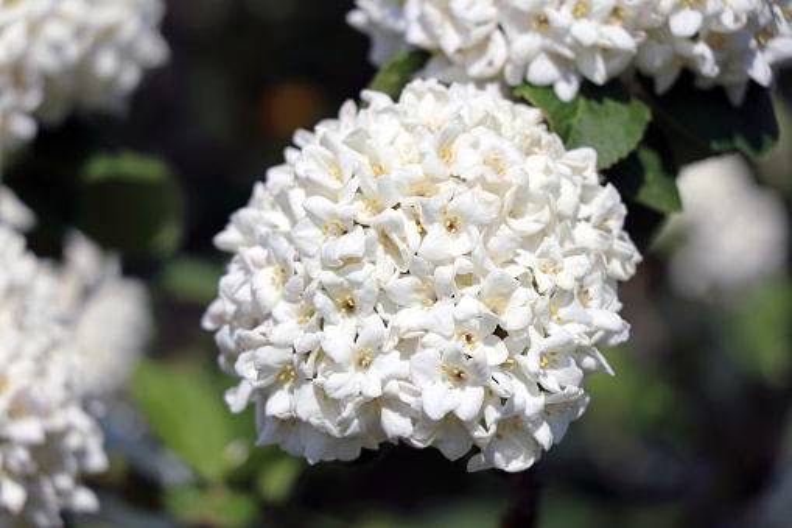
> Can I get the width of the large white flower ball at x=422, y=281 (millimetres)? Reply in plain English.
The large white flower ball at x=422, y=281 measures 80 millimeters across.
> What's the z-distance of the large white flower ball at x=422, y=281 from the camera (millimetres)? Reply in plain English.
The z-distance from the camera to the large white flower ball at x=422, y=281 is 252 millimeters.
